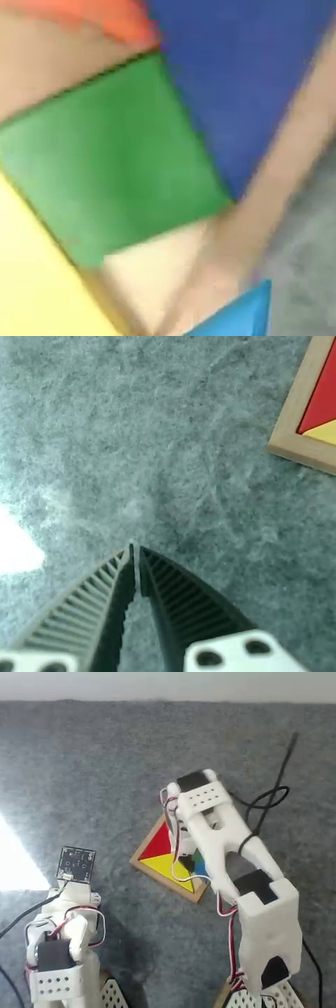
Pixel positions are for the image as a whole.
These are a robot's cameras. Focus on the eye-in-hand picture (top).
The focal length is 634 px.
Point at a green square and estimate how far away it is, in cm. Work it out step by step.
Position in the image: (111, 154)
Edges: (31, 206), (191, 127)
Span in the image = √((191 - 31)² + (206 - 127)²) = 178 px
Physical span ≈ 3.8 cm
Distance = focal length × physical span / span in the image = 634 × 3.8 / 178 = 13.5 cm
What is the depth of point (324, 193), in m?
0.145
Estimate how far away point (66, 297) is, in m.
0.153
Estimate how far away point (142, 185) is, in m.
0.130
